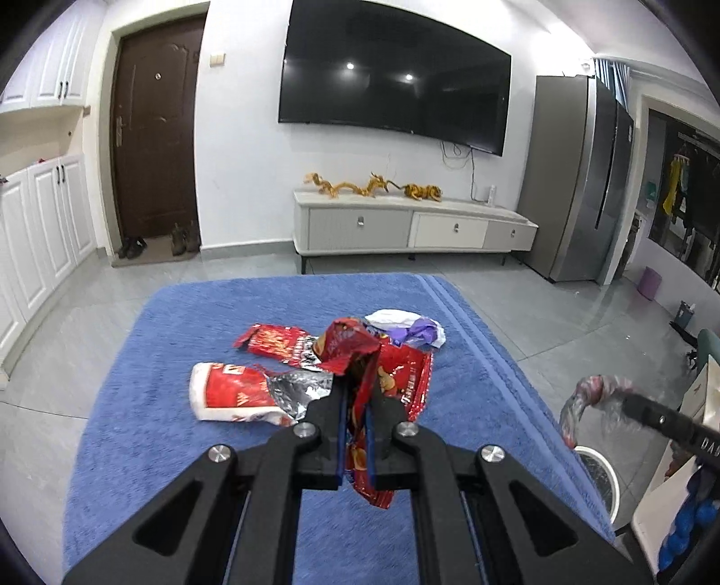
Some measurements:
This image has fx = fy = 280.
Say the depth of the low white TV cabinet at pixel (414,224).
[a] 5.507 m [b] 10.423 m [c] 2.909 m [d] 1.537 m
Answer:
[d]
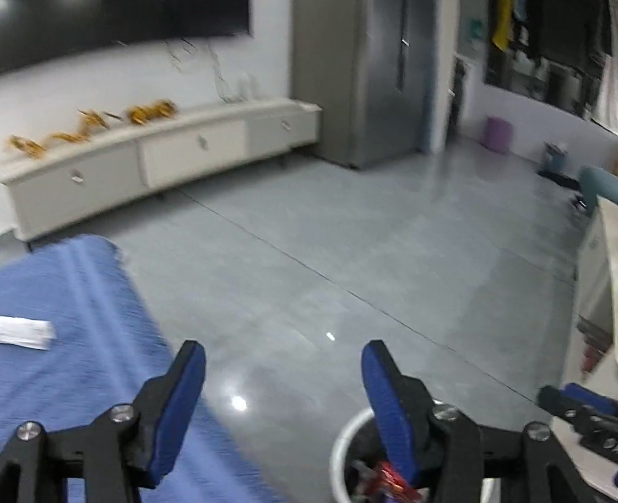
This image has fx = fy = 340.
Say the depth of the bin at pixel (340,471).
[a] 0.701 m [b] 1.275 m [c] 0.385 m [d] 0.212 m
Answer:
[c]
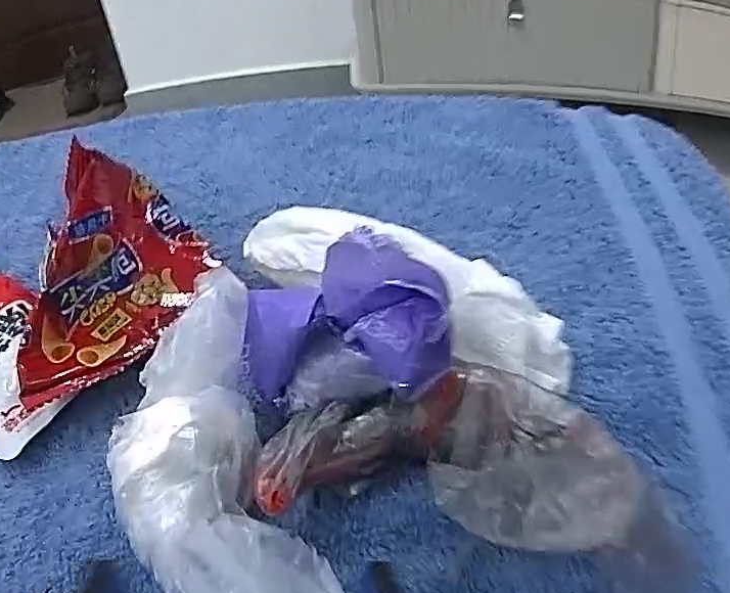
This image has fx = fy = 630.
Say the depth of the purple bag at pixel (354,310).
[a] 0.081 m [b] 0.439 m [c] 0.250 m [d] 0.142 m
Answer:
[d]
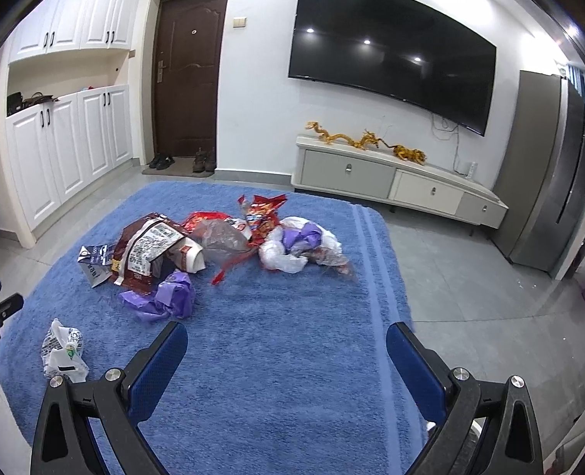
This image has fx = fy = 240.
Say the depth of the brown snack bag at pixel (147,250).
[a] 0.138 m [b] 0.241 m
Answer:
[b]
